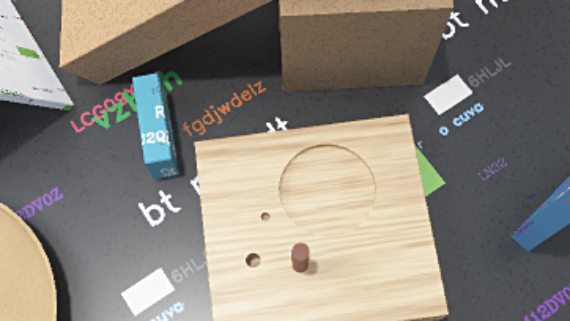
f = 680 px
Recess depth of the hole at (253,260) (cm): 1.1
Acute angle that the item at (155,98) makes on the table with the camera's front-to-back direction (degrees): 9
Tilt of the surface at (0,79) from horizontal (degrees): 60
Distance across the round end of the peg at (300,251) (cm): 0.9
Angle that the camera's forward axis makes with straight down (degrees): 21
